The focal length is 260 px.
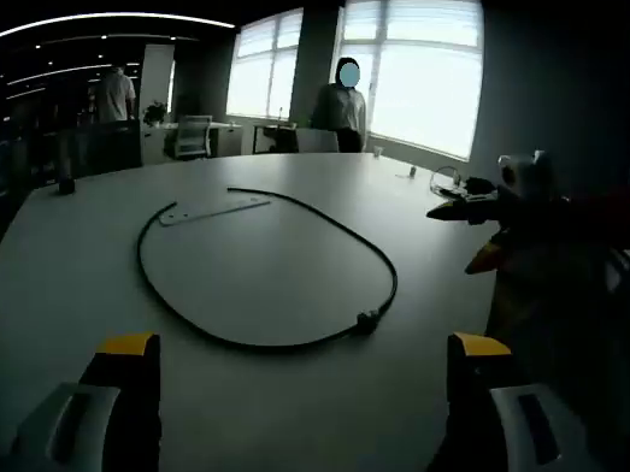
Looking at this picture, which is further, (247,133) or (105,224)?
(247,133)

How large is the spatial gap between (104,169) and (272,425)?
1163mm

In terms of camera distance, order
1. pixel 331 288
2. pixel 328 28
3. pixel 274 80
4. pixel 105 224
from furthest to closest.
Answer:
pixel 274 80 → pixel 328 28 → pixel 105 224 → pixel 331 288

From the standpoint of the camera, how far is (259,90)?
3870 millimetres

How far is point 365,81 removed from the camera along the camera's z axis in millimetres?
2495

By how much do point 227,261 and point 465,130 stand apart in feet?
7.80

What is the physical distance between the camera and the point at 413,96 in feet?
7.11

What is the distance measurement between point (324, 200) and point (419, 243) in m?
0.31

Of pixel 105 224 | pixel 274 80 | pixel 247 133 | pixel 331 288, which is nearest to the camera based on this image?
pixel 331 288

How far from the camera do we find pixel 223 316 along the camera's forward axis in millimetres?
291

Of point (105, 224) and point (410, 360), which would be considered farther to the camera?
point (105, 224)

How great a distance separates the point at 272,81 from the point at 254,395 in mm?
4390

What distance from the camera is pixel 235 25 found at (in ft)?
12.11

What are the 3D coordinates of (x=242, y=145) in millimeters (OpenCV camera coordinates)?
(-1248, -1576, 4107)

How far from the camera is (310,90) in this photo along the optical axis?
3.11 meters

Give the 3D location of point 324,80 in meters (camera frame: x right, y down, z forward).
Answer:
(0.147, -2.034, 2.894)

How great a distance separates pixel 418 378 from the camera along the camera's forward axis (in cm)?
24.1

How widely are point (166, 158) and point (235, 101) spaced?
7.524 feet

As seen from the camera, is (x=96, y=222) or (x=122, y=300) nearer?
(x=122, y=300)

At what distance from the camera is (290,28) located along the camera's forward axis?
3.06 m

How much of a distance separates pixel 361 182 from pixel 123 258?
90.8 centimetres

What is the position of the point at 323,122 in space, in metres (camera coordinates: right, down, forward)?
(0.077, -0.944, 1.975)

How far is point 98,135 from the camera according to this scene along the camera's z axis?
0.74m
